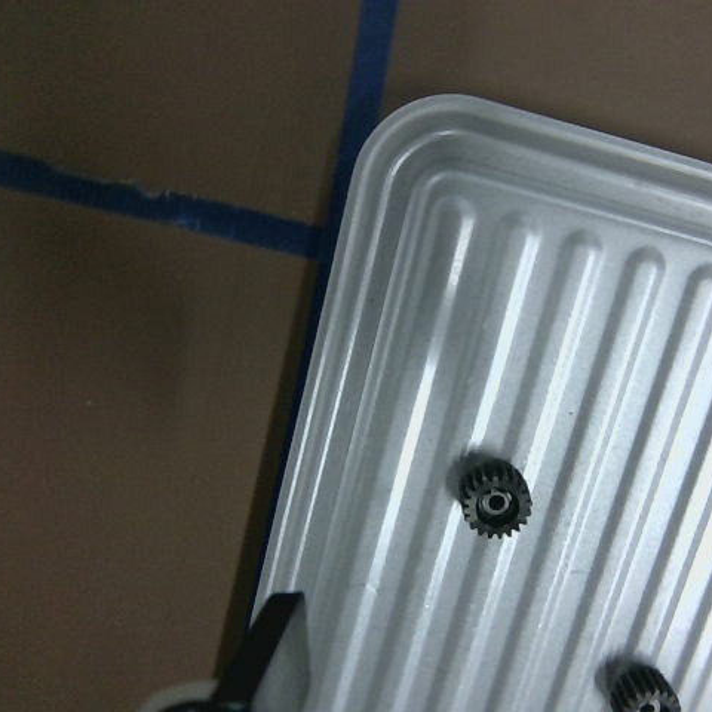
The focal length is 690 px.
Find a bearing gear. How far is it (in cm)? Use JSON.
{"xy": [496, 496], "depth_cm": 20.8}
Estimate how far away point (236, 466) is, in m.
0.209
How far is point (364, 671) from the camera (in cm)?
22.1
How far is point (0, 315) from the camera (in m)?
0.200
